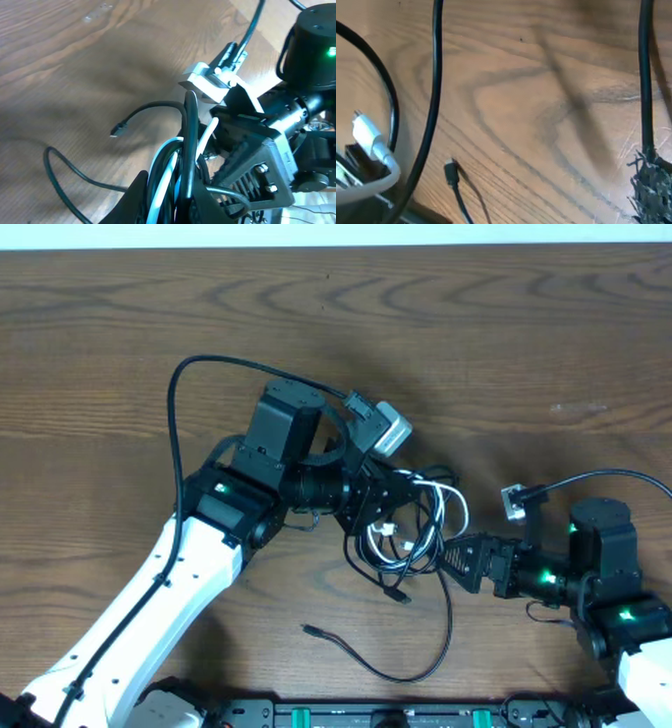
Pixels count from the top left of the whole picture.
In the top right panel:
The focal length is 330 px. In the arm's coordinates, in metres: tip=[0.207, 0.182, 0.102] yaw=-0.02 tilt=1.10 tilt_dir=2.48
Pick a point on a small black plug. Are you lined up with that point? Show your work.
Small black plug: at (451, 171)
Spot straight below the gripper: (665, 170)
Gap right in the image ~ -0.195 m
Gap up in the image ~ -0.024 m
Image right, in the arm's axes = (cos(yaw), sin(yaw)) = (cos(-0.02), sin(-0.02)) = (1.000, -0.020)
Image up, in the arm's axes = (-sin(yaw), cos(yaw)) = (0.020, 1.000)
Move = gap right * image right + gap up * image up = -0.195 * (1.000, -0.020) + (-0.024) * (0.020, 1.000) = (-0.195, -0.020) m
New position = tip + move = (0.207, 0.182) + (-0.195, -0.020) = (0.012, 0.162) m
Length of the move = sqrt((-0.195)**2 + (-0.020)**2) = 0.196 m
Lined up (within 0.02 m)? 0.196 >= 0.02, so no
